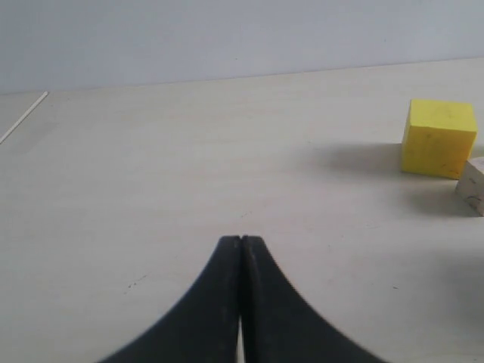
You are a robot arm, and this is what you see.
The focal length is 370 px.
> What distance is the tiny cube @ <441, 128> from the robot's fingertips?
32.3 cm from the fingertips.
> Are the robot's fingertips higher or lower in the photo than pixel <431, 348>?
The robot's fingertips are higher in the photo.
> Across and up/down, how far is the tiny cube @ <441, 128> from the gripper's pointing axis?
You'd move 19.5 cm right and 2.4 cm down.
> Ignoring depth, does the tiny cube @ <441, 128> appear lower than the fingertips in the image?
No.
